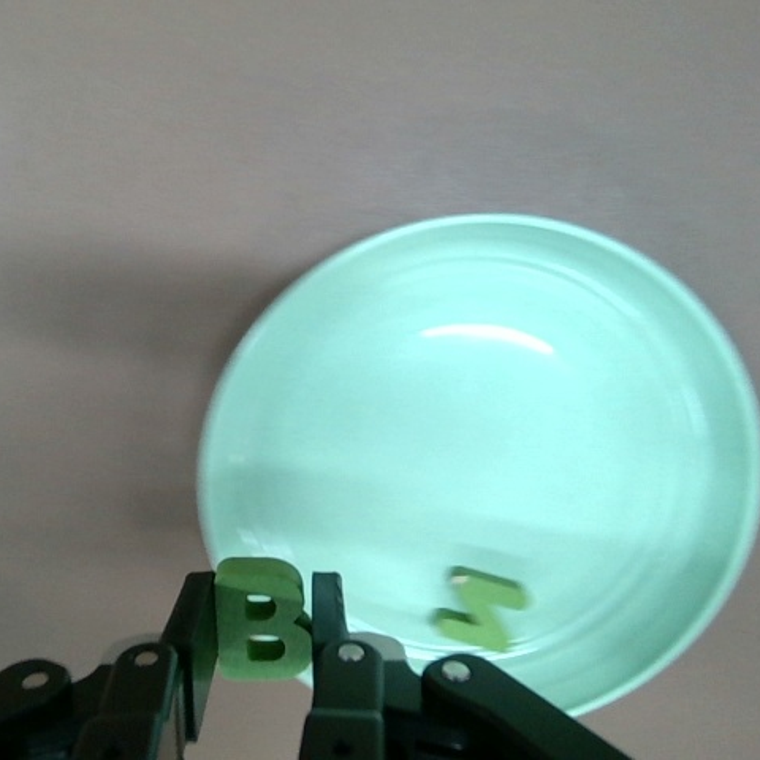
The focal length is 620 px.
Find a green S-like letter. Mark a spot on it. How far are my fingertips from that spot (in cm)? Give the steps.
Where the fingertips would meet: at (262, 605), depth ≈ 16.4 cm
Green S-like letter: at (480, 607), depth ≈ 24.6 cm
Ahead = object depth - fingertip depth = 24.6 - 16.4 = 8.2 cm
Right of the fingertips ≈ 8.2 cm
Down from the fingertips ≈ 3.1 cm
Total distance = sqrt(ahead^2 + right^2 + down^2) = sqrt(8.2^2 + 8.2^2 + 3.1^2) = 12.0 cm
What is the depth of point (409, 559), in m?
0.249
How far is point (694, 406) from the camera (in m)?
0.223
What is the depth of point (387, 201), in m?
0.226
